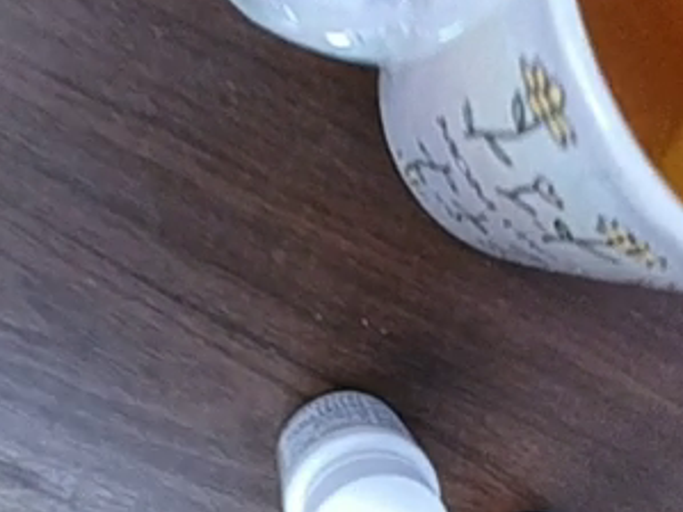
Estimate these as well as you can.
In this image, the depth of point column 85, row 364 is roughly 19 cm.
The distance between the lens and point column 519, row 376 is 21 cm.
Looking through the camera, point column 44, row 60 is about 19 cm away.
The depth at point column 567, row 131 is 9 cm.
Point column 451, row 424 is at a depth of 20 cm.
In this image, the depth of point column 451, row 373 is roughly 20 cm.
Measured from the camera, point column 478, row 417 is 20 cm away.
